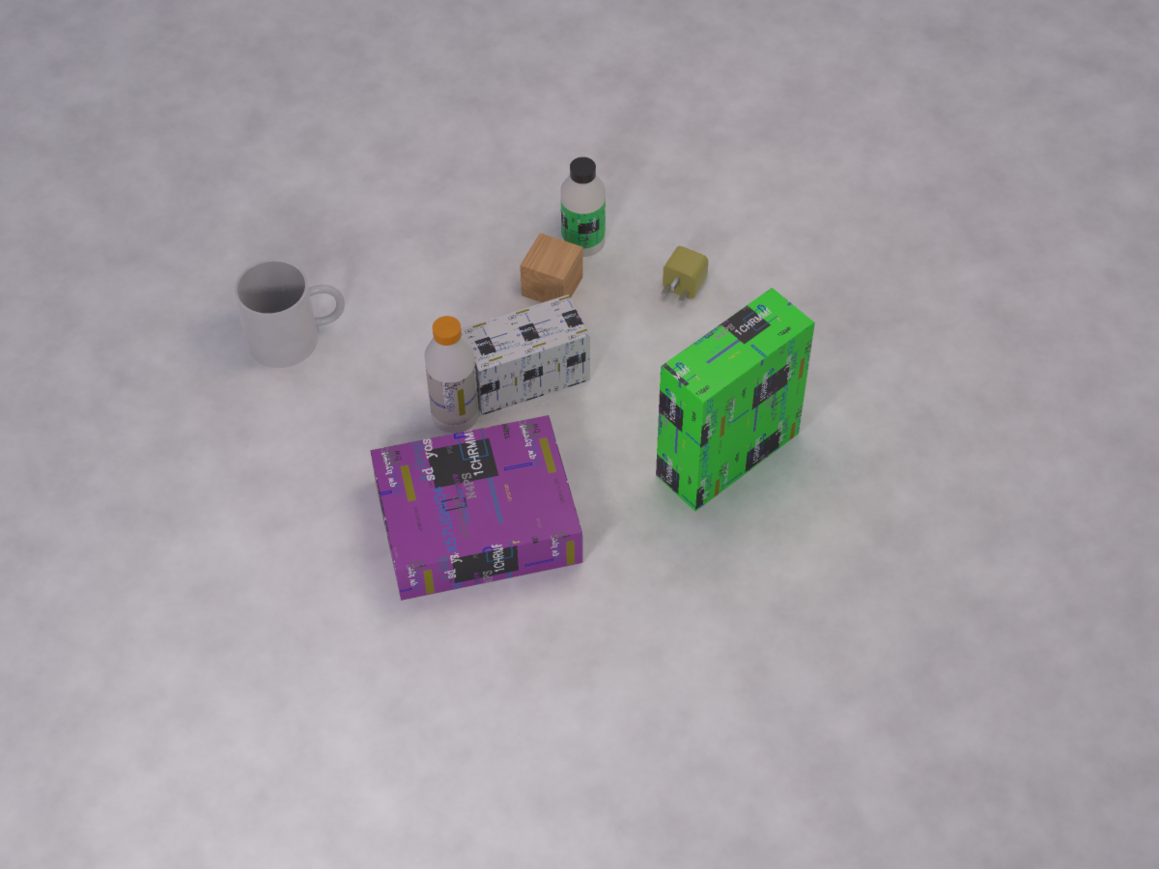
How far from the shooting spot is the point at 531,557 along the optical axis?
200.0 cm

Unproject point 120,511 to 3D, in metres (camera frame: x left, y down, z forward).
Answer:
(0.493, 0.082, 2.075)

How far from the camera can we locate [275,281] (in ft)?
7.168

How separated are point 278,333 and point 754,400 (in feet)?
1.770

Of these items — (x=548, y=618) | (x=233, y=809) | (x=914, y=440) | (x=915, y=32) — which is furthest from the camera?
(x=915, y=32)

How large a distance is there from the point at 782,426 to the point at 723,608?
0.219m

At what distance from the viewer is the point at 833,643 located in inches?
77.72

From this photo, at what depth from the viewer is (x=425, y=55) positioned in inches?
97.75

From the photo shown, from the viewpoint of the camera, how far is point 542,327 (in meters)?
2.114

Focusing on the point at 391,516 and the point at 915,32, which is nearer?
the point at 391,516

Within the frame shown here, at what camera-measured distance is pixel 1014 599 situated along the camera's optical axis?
2.004m

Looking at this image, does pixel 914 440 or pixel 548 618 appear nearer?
pixel 548 618

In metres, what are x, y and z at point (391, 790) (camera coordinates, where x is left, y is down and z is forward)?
(0.183, 0.347, 1.882)

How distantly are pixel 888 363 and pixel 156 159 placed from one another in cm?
92.7

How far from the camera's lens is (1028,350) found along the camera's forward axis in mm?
2194

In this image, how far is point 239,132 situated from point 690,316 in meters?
0.626

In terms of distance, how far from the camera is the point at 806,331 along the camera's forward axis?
197.1cm

